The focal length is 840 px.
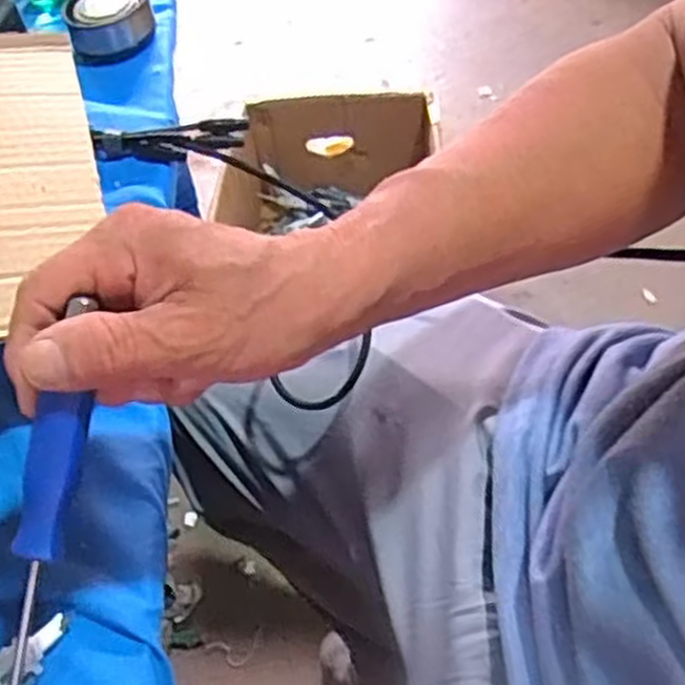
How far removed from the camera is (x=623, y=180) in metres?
0.381

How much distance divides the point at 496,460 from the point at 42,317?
0.270 metres

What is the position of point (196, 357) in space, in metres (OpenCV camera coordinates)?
(-0.049, 0.005, 0.277)

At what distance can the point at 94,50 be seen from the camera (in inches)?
23.80

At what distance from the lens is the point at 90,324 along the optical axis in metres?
0.266

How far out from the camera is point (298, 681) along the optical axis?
38.05 inches

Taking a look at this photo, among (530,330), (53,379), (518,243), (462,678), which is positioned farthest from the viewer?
(530,330)

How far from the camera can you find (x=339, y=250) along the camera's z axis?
31.1 cm

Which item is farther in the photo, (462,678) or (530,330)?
(530,330)

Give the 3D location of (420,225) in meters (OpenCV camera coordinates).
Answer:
(0.028, -0.045, 0.326)

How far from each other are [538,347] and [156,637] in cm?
27.9

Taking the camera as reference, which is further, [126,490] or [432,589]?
[432,589]

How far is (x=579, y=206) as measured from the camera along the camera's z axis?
1.223 feet

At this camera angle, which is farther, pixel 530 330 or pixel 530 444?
pixel 530 330

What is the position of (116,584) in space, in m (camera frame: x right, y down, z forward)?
(-0.101, 0.107, 0.363)

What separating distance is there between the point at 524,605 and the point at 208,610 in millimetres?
687

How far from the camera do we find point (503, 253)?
1.190 feet

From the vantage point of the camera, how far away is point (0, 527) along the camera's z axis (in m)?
0.385

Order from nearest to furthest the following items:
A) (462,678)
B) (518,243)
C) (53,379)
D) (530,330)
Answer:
(53,379) → (518,243) → (462,678) → (530,330)

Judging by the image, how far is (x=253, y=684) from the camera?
3.136ft

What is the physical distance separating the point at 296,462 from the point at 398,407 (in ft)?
0.273

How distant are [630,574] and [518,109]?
195 millimetres

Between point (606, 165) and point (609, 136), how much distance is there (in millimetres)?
13
